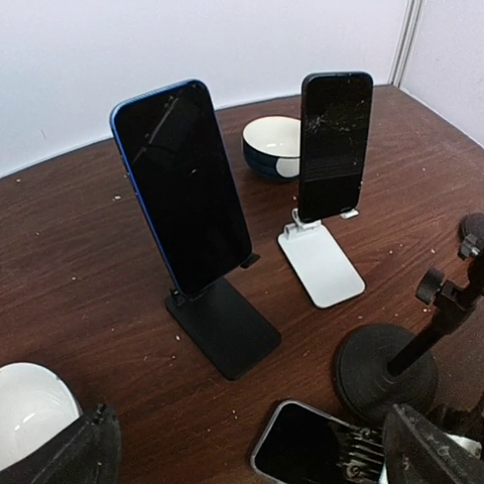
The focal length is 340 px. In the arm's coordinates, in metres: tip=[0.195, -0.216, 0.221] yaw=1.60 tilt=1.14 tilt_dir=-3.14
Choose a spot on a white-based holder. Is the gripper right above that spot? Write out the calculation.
White-based holder: pixel (331, 279)
Going straight down, the gripper lands at: (236, 472)
Offset right in the picture ≈ 0.101 m
Offset up in the picture ≈ 0.202 m
Picture right, in the arm's axes = (cos(yaw), sin(yaw)) = (cos(1.60), sin(1.60)) = (-0.029, 1.000)
Picture up, in the arm's axes = (-sin(yaw), cos(yaw)) = (-1.000, -0.029)
Move = offset right · picture right + offset up · picture up = 0.101 · (-0.029, 1.000) + 0.202 · (-1.000, -0.029) = (-0.205, 0.095) m
New position = tip + move = (0.195, -0.216) + (-0.205, 0.095) = (-0.010, -0.121) m
Distance to move = √((-0.205)² + 0.095²) = 0.226 m
Lined up (within 0.02 m)? 0.226 ≥ 0.02, so no
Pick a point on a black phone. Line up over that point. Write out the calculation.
Black phone: pixel (306, 446)
Going straight down, the gripper lands at: (236, 472)
Offset right in the picture ≈ 0.060 m
Offset up in the picture ≈ 0.022 m
Picture right, in the arm's axes = (cos(yaw), sin(yaw)) = (cos(1.60), sin(1.60)) = (-0.029, 1.000)
Picture up, in the arm's axes = (-sin(yaw), cos(yaw)) = (-1.000, -0.029)
Move = offset right · picture right + offset up · picture up = 0.060 · (-0.029, 1.000) + 0.022 · (-1.000, -0.029) = (-0.024, 0.059) m
New position = tip + move = (0.195, -0.216) + (-0.024, 0.059) = (0.171, -0.157) m
Distance to move = √((-0.024)² + 0.059²) = 0.064 m
Already lined up (within 0.02 m)? 0.064 ≥ 0.02, so no
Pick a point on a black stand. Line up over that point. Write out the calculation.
Black stand: pixel (232, 333)
Going straight down, the gripper lands at: (236, 472)
Offset right in the picture ≈ -0.007 m
Offset up in the picture ≈ 0.135 m
Picture right, in the arm's axes = (cos(yaw), sin(yaw)) = (cos(1.60), sin(1.60)) = (-0.029, 1.000)
Picture up, in the arm's axes = (-sin(yaw), cos(yaw)) = (-1.000, -0.029)
Move = offset right · picture right + offset up · picture up = -0.007 · (-0.029, 1.000) + 0.135 · (-1.000, -0.029) = (-0.135, -0.011) m
New position = tip + move = (0.195, -0.216) + (-0.135, -0.011) = (0.060, -0.227) m
Distance to move = √((-0.135)² + (-0.011)²) = 0.135 m
Already lined up (within 0.02 m)? 0.135 ≥ 0.02, so no
